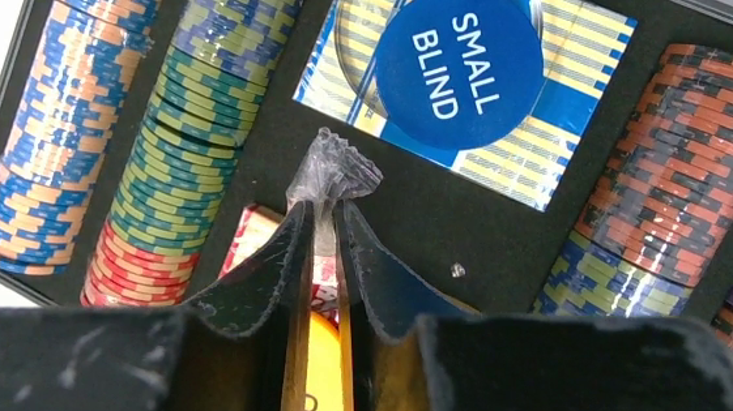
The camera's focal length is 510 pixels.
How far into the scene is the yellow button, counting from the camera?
16.7 centimeters
